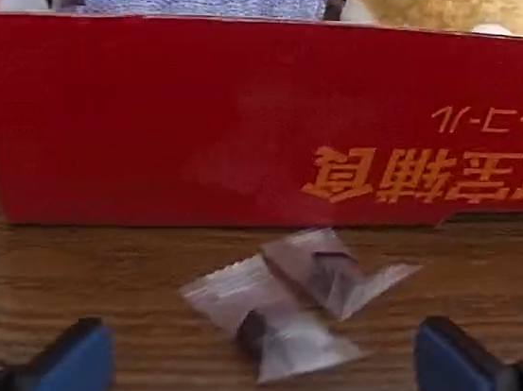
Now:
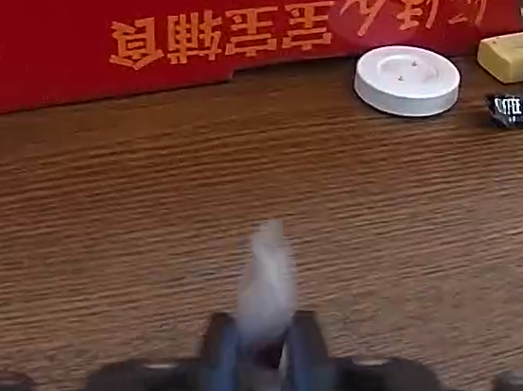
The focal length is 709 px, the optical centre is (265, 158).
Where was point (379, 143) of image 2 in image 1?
out of view
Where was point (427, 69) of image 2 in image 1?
out of view
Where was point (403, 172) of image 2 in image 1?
out of view
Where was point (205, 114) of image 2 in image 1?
[400, 279]
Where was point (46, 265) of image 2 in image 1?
out of view
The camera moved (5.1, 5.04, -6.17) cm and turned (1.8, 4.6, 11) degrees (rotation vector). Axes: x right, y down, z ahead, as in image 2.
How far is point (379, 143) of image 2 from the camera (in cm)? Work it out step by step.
In image 1: out of view, so can't triangulate
Estimated depth ≈ 24.8 cm
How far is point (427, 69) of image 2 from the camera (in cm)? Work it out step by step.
In image 1: out of view, so can't triangulate
Estimated depth ≈ 27.3 cm
